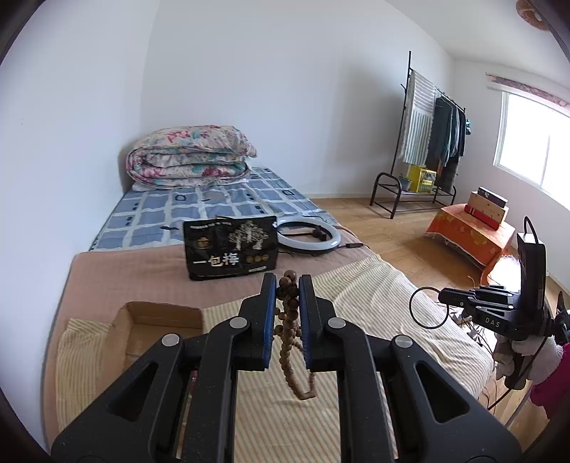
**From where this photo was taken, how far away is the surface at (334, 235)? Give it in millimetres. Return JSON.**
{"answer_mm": 760}

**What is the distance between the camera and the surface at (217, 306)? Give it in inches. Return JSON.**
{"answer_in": 17.4}

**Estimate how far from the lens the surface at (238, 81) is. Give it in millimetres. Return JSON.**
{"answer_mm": 1363}

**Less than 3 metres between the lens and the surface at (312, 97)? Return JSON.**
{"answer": true}

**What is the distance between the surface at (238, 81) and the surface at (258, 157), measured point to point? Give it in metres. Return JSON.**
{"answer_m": 0.650}

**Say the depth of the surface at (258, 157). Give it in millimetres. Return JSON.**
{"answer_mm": 1723}

